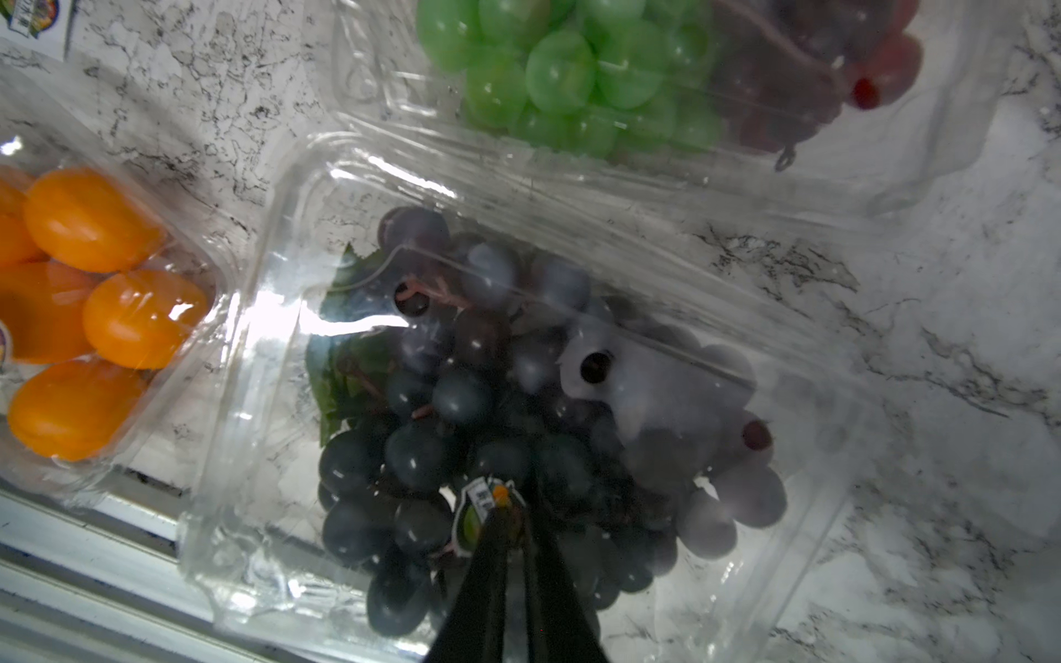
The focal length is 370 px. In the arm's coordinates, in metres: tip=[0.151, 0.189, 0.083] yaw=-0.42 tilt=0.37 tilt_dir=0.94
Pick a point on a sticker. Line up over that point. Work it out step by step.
Sticker: at (481, 509)
Spot straight below the gripper: (506, 422)
Offset right in the image ≈ -0.009 m
Offset up in the image ≈ 0.009 m (measured in the arm's xy plane; from this camera angle, the point appears below the landing spot)
Image right, in the arm's axes = (cos(yaw), sin(yaw)) = (cos(-0.42), sin(-0.42)) = (0.913, -0.408)
Image up, in the arm's axes = (-sin(yaw), cos(yaw)) = (0.408, 0.913)
Move = offset right · image right + offset up · image up = -0.009 · (0.913, -0.408) + 0.009 · (0.408, 0.913) = (-0.005, 0.012) m
Goal = tip + move = (0.151, 0.189) + (-0.005, 0.012) = (0.146, 0.201) m
Length of the move = √((-0.005)² + 0.012²) = 0.013 m
Lined up to begin with (within 0.02 m)? 0.013 < 0.02, so yes
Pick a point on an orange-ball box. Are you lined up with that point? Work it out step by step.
Orange-ball box: at (92, 316)
Spot straight below the gripper: (506, 422)
Offset right in the image ≈ -0.139 m
Offset up in the image ≈ 0.049 m
Image right, in the arm's axes = (cos(yaw), sin(yaw)) = (cos(-0.42), sin(-0.42)) = (0.913, -0.408)
Image up, in the arm's axes = (-sin(yaw), cos(yaw)) = (0.408, 0.913)
Move = offset right · image right + offset up · image up = -0.139 · (0.913, -0.408) + 0.049 · (0.408, 0.913) = (-0.107, 0.101) m
Goal = tip + move = (0.151, 0.189) + (-0.107, 0.101) = (0.044, 0.290) m
Length of the move = √((-0.107)² + 0.101²) = 0.147 m
Lined up (within 0.02 m)? 0.147 ≥ 0.02, so no
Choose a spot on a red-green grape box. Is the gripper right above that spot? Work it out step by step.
Red-green grape box: at (574, 70)
Spot straight below the gripper: (506, 422)
Offset right in the image ≈ 0.014 m
Offset up in the image ≈ 0.110 m
Image right, in the arm's axes = (cos(yaw), sin(yaw)) = (cos(-0.42), sin(-0.42)) = (0.913, -0.408)
Image up, in the arm's axes = (-sin(yaw), cos(yaw)) = (0.408, 0.913)
Move = offset right · image right + offset up · image up = 0.014 · (0.913, -0.408) + 0.110 · (0.408, 0.913) = (0.058, 0.095) m
Goal = tip + move = (0.151, 0.189) + (0.058, 0.095) = (0.209, 0.284) m
Length of the move = √(0.058² + 0.095²) = 0.111 m
Lined up (within 0.02 m)? 0.111 ≥ 0.02, so no
